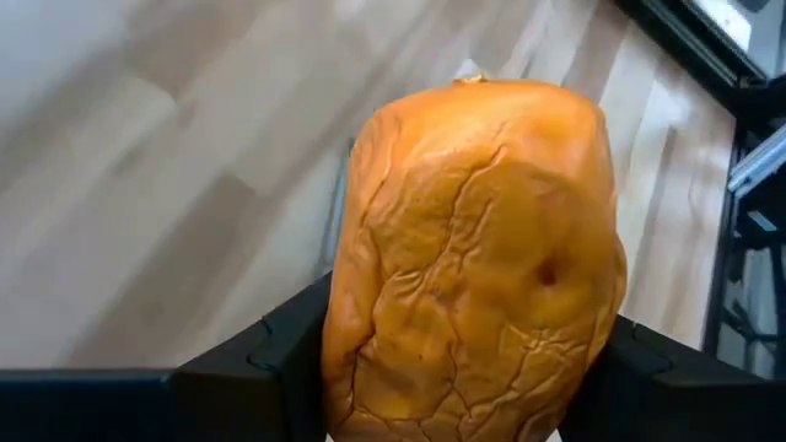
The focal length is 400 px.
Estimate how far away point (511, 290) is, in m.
0.062
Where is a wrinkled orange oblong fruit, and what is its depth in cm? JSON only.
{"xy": [473, 258], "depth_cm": 6.2}
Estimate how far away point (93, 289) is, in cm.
19.4
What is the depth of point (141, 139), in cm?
21.7
